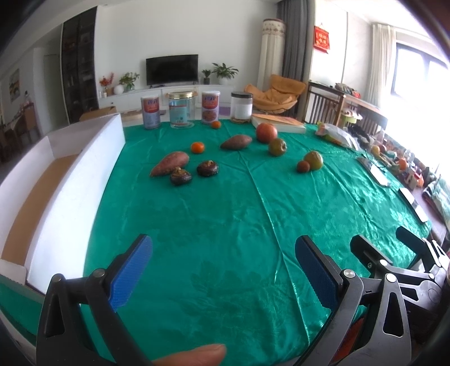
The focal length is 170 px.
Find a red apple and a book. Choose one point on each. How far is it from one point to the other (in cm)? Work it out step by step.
Red apple: pixel (266, 132), depth ≈ 47.1 cm
Book: pixel (278, 123), depth ≈ 59.0 cm
Offset across the image ≈ 11.3 cm
Depth offset = 59.0 − 47.1 = 11.9 cm
Distance = √(offset across the image² + depth offset²) = √(11.3² + 11.9²) = 16.4 cm
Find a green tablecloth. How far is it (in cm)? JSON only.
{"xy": [225, 225], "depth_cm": 26.0}
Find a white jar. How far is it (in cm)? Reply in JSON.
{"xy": [241, 107], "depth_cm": 58.6}
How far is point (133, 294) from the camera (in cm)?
16.1
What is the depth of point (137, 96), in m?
2.294
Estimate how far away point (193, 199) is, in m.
0.299
